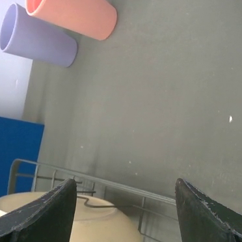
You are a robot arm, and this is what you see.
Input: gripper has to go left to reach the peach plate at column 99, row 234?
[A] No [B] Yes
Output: B
